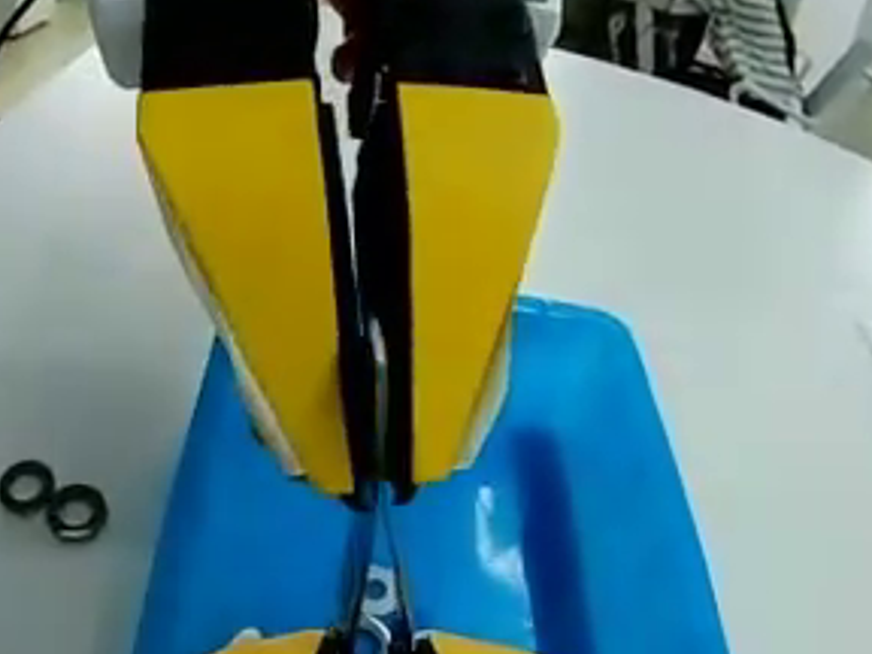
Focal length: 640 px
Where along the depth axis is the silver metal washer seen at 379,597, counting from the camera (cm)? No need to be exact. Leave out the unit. 17
